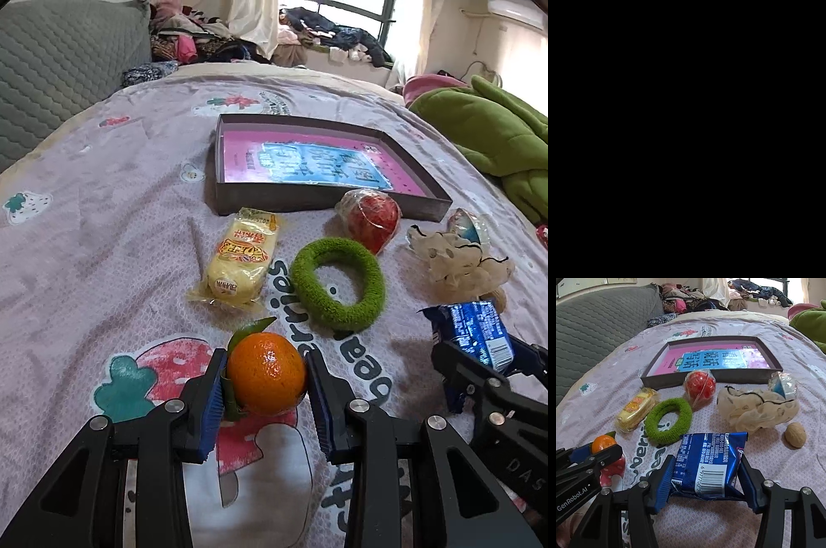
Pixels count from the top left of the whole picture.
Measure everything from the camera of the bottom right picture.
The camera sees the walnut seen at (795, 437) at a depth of 129 millimetres.
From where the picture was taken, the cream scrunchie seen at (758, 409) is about 128 millimetres away.
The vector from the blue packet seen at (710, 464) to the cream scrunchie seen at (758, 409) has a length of 77 millimetres.
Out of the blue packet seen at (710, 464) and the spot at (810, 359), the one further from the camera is the spot at (810, 359).
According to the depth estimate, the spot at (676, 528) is 99 millimetres from the camera.
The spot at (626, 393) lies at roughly 288 millimetres from the camera.
